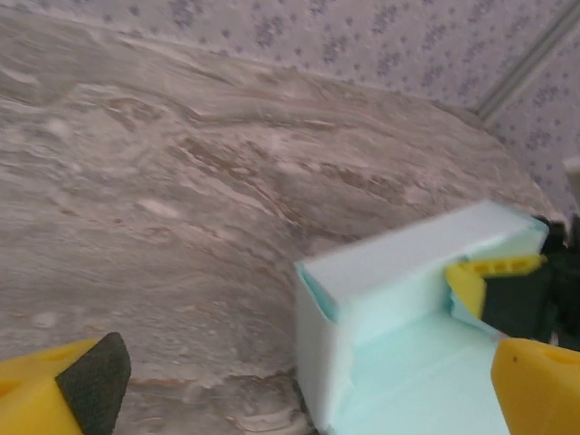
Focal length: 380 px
How much further from the camera does the point at (408, 51) appear to be than the point at (146, 339), in meters? Number only. Answer: 0.397
From where the camera stands, is the point at (490, 403) or the point at (51, 55) closer? Answer: point at (490, 403)
What's the z-distance of the point at (293, 403) from the camera, in meters? Number only. Answer: 0.254
Of the two, the point at (138, 261) and the point at (45, 110), which is closest to the camera? Answer: point at (138, 261)
How far is the point at (51, 55) away from the point at (490, 403), in meters? Number only. Answer: 0.486
